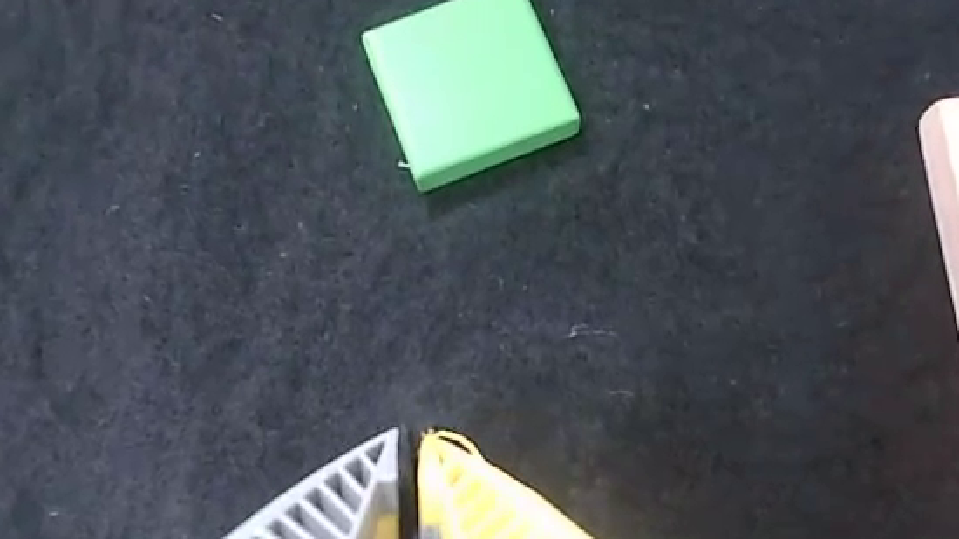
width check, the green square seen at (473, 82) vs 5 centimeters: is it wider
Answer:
No.
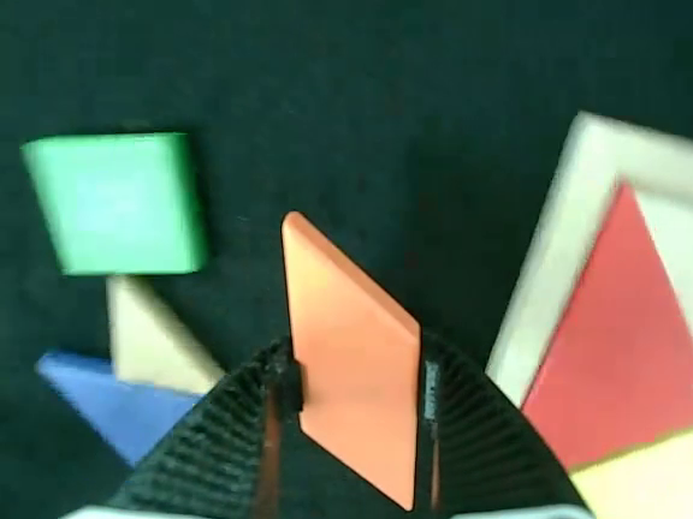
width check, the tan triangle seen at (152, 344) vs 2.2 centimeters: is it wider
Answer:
Yes.
